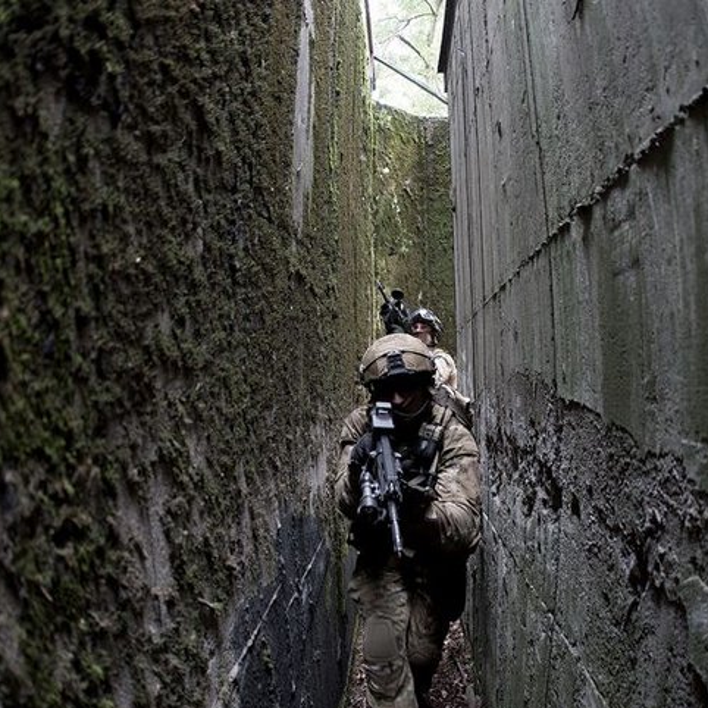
In reality, the camouflage jacket at pixel 428,472 is fifty-five centimetres wide.
The camouflage trousers at pixel 403,635 lies at roughly three hundred forty-nine centimetres from the camera.
